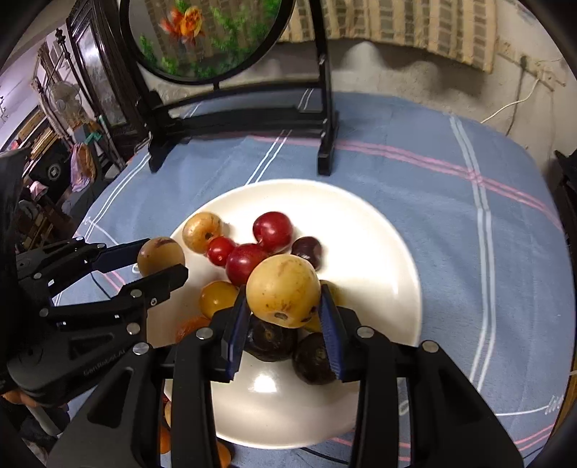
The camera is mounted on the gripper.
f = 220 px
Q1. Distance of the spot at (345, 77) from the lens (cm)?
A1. around 73.2 cm

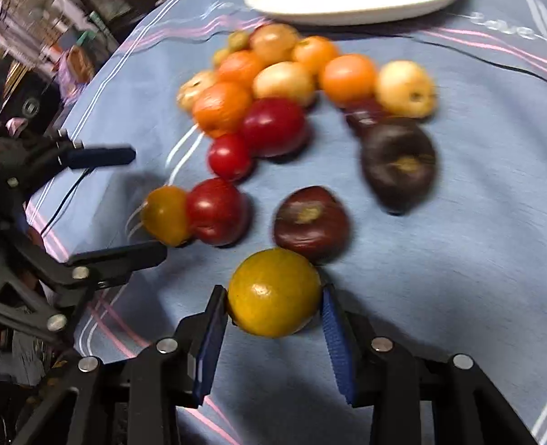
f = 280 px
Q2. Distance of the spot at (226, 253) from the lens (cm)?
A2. around 16.9 cm

